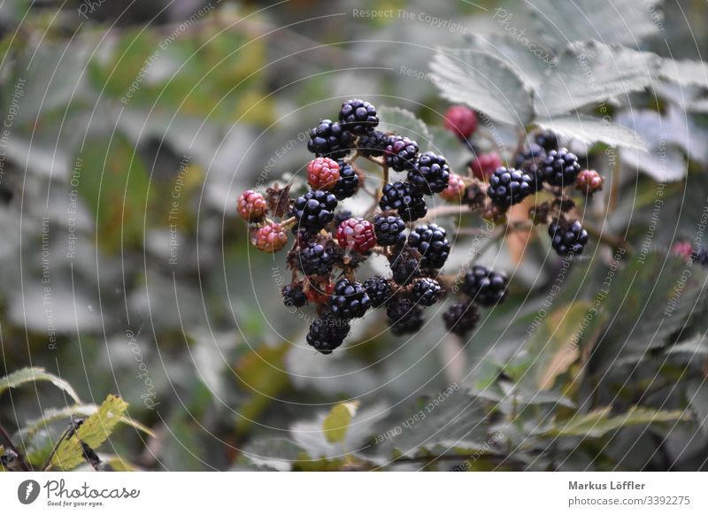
The yellowing leaf at pixel (90,433) is at a depth of 43.2 cm.
A straight line from the yellowing leaf at pixel (90,433) to pixel (271,365) would be 14.7 cm long.
Measured from the camera, the green serrated leaf at pixel (608,422) is 44.2 cm away.
Along the camera's viewing axis, the ripe black blackberry at pixel (484,286) is 45.3 cm out.
